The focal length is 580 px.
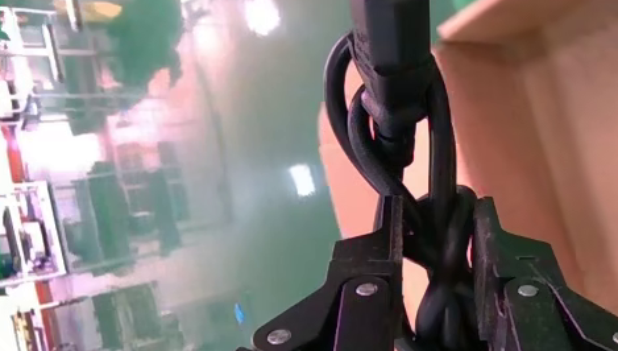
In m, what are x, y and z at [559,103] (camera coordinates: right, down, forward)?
(0.127, -0.037, 0.277)

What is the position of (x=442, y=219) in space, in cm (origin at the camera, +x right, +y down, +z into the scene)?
(3.8, 1.3, 16.1)

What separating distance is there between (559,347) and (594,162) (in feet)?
0.646

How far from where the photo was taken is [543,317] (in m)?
0.106

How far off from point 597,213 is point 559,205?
0.85 inches

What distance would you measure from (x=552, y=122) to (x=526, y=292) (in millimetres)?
191

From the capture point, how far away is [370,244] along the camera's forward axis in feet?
0.464

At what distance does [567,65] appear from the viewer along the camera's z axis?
0.886 feet

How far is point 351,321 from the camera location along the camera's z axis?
110 mm

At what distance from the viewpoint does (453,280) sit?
0.156 m

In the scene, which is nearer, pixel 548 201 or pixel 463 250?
pixel 463 250

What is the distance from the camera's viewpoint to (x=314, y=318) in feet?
0.380

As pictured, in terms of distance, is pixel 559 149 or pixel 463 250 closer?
pixel 463 250

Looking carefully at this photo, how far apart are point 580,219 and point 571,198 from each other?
0.47 inches

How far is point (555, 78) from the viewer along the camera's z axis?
10.89 inches

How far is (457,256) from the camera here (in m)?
0.157
